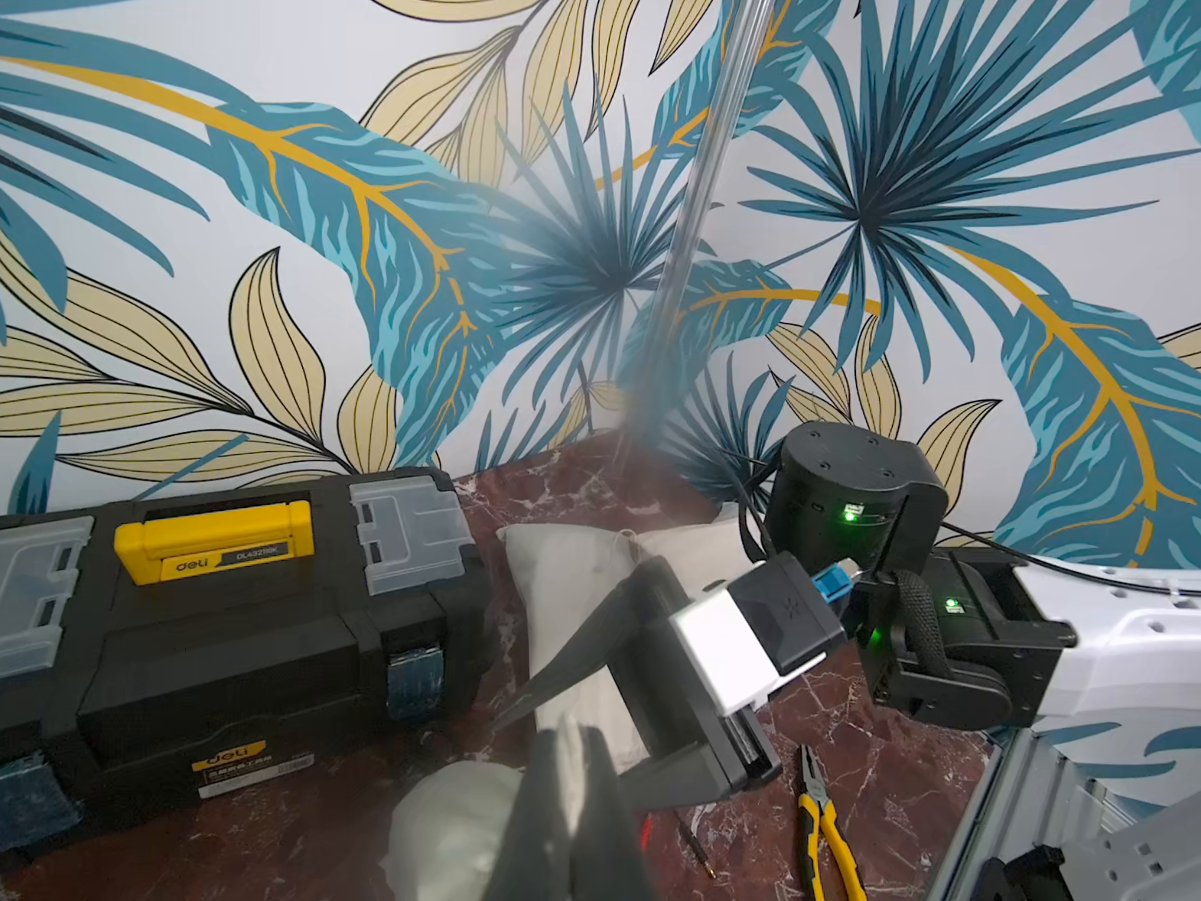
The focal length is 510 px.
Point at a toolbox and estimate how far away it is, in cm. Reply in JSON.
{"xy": [115, 661], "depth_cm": 34.2}
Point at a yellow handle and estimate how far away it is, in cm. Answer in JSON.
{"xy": [834, 836], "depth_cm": 51.2}
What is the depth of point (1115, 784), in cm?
63.0
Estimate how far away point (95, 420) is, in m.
0.489
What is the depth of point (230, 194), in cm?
46.8
